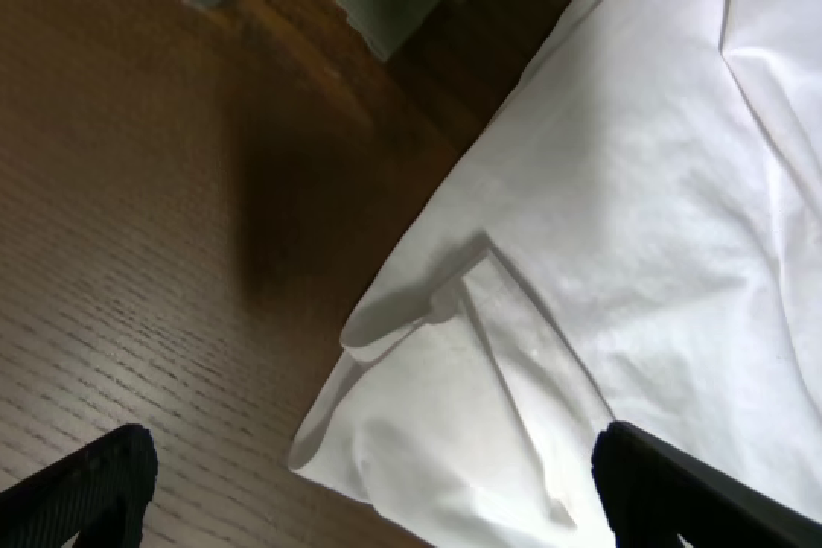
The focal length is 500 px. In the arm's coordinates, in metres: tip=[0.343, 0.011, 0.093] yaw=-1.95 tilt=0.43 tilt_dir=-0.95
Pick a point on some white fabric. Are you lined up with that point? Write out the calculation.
White fabric: pixel (618, 282)
Spot straight below the gripper: (310, 333)
Error right in the image ≈ 0.138 m
Error up in the image ≈ 0.018 m
Image right, in the arm's axes = (cos(yaw), sin(yaw)) = (cos(-1.95), sin(-1.95)) = (-0.370, -0.929)
Image up, in the arm's axes = (-sin(yaw), cos(yaw)) = (0.929, -0.370)
Move = error right · image right + error up · image up = 0.138 · (-0.370, -0.929) + 0.018 · (0.929, -0.370) = (-0.034, -0.135) m
Target = tip + move = (0.343, 0.011) + (-0.034, -0.135) = (0.309, -0.124) m
Length of the move = √((-0.034)² + (-0.135)²) = 0.139 m
Lined up (within 0.02 m)? 0.139 ≥ 0.02, so no
